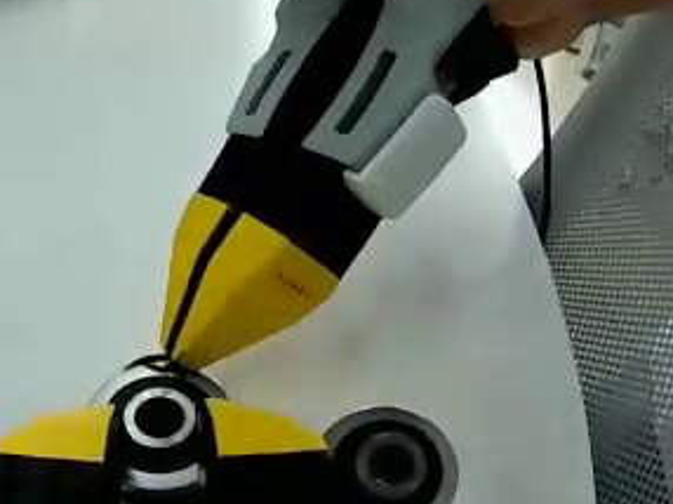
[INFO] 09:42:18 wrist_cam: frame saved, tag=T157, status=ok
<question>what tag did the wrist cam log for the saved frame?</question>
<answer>The logged tag is T157.</answer>
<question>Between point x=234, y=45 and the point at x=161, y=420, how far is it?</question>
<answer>Roughly 37.6cm</answer>
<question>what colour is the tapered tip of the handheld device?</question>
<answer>Yellow with a black stripe</answer>
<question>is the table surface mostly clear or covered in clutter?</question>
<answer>The table surface is mostly clear.</answer>
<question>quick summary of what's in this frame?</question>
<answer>A hand at the top right holds a grey, black and yellow device pointing down at round black and silver parts, over a pale table with a grey perforated surface to the right.</answer>
